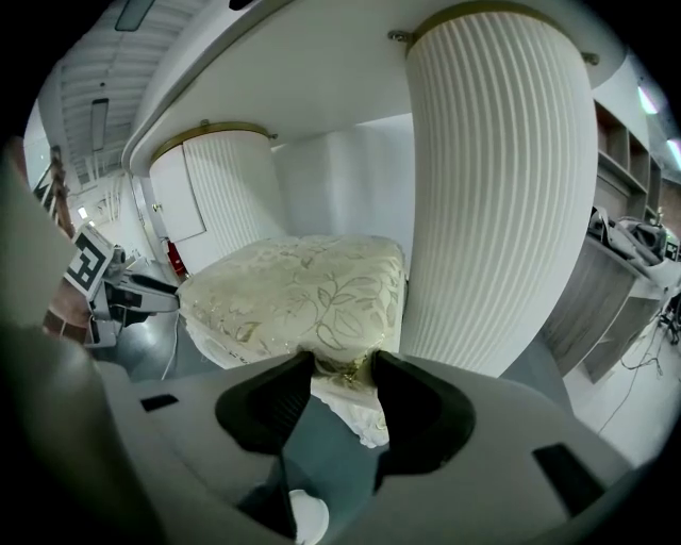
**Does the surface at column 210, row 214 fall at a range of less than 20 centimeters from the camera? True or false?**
false

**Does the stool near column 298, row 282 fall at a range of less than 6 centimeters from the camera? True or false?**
false

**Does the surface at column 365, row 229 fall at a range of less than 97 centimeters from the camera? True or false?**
true

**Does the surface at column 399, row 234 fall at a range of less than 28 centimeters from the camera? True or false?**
false

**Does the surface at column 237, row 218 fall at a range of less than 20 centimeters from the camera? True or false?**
false

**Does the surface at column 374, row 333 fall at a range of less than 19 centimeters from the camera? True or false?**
true

